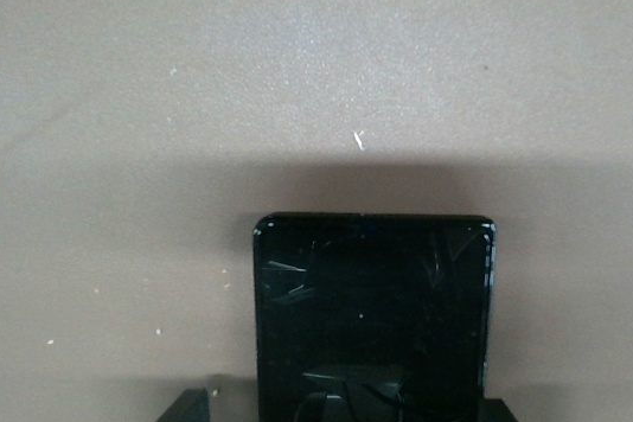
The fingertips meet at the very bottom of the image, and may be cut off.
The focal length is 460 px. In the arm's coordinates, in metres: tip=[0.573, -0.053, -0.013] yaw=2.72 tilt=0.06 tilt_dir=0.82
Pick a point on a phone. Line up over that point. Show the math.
Phone: at (371, 302)
Going straight down, the gripper lands at: (348, 403)
Error right in the picture ≈ 0.009 m
Error up in the picture ≈ 0.045 m
Picture right, in the arm's axes = (cos(yaw), sin(yaw)) = (cos(2.72), sin(2.72)) = (-0.912, 0.409)
Picture up, in the arm's axes = (-sin(yaw), cos(yaw)) = (-0.409, -0.912)
Move = error right × picture right + error up × picture up = 0.009 × (-0.912, 0.409) + 0.045 × (-0.409, -0.912) = (-0.027, -0.037) m
Target = tip + move = (0.573, -0.053) + (-0.027, -0.037) = (0.546, -0.090) m
Length of the move = √((-0.027)² + (-0.037)²) = 0.046 m
Lined up before moving (within 0.02 m)? 0.046 ≥ 0.02, so no
